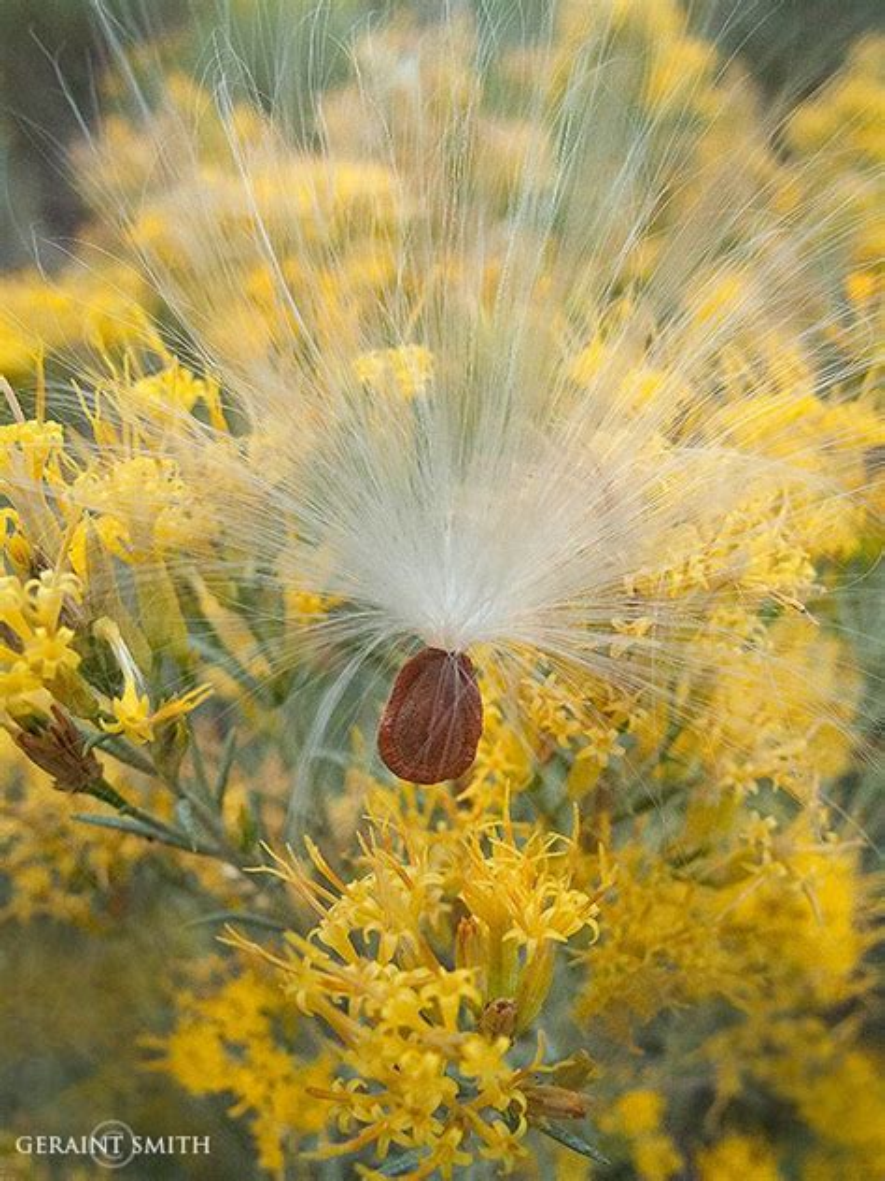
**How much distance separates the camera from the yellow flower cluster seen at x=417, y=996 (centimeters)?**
13.8

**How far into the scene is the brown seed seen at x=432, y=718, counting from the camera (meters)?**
0.138

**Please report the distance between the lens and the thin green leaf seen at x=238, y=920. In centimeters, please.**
15.2

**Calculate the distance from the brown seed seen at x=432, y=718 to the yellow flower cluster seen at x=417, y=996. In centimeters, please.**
1.7

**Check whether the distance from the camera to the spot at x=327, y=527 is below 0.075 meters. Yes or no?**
no

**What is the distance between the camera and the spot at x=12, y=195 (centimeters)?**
16.7

